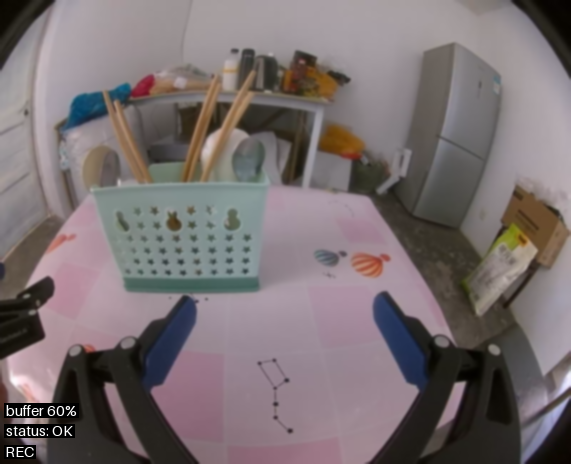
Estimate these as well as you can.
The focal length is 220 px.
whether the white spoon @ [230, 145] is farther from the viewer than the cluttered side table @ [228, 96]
no
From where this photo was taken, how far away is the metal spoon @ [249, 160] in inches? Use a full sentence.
The z-distance from the camera to the metal spoon @ [249, 160] is 8.0 inches.
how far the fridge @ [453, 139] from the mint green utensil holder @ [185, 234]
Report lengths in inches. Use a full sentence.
The fridge @ [453, 139] and the mint green utensil holder @ [185, 234] sit about 75.8 inches from each other.
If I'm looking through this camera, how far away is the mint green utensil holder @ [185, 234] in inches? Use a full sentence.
Seen from the camera, the mint green utensil holder @ [185, 234] lies at a depth of 8.2 inches.
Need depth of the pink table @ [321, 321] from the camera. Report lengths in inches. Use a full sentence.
As far as I can tell, the pink table @ [321, 321] is 9.8 inches from the camera.
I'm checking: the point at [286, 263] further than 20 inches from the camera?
no
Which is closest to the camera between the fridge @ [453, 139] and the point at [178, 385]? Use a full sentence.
Comparing the fridge @ [453, 139] and the point at [178, 385], the smaller distance from the camera belongs to the point at [178, 385].
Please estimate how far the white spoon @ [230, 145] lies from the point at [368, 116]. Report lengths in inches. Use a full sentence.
The white spoon @ [230, 145] and the point at [368, 116] sit about 82.4 inches from each other.
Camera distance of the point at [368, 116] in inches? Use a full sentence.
The z-distance from the camera to the point at [368, 116] is 70.2 inches.
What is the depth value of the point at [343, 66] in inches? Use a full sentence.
Relative to the camera, the point at [343, 66] sits at a depth of 57.9 inches.
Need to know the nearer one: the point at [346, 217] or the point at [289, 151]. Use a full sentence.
Measured from the camera, the closer of the point at [346, 217] and the point at [289, 151] is the point at [346, 217].
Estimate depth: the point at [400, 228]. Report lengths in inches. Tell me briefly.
The point at [400, 228] sits 59.0 inches from the camera.
